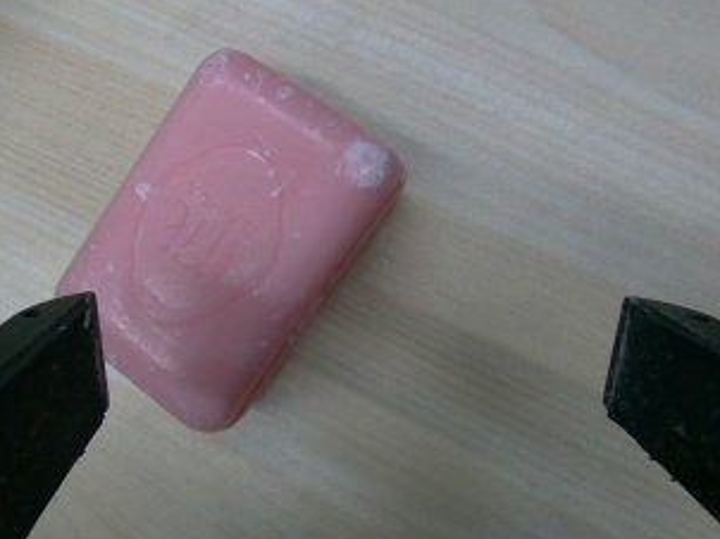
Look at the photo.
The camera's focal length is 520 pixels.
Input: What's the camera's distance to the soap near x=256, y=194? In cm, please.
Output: roughly 11.1 centimetres
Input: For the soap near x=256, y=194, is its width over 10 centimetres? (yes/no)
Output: no
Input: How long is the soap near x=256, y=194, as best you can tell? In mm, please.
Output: roughly 75 millimetres
